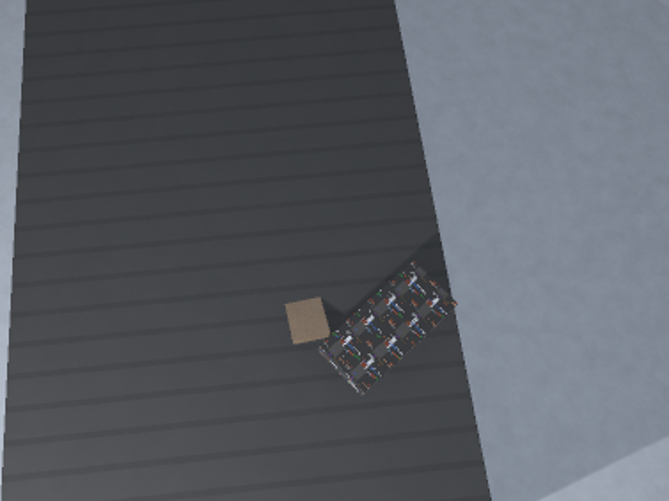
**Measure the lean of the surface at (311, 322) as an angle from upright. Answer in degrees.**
Approximately 70 degrees

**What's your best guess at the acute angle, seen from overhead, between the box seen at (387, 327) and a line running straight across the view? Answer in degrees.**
Approximately 44 degrees

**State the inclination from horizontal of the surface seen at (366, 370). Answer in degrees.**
Approximately 0 degrees

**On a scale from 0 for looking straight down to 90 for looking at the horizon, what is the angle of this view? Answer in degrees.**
Approximately 23 degrees

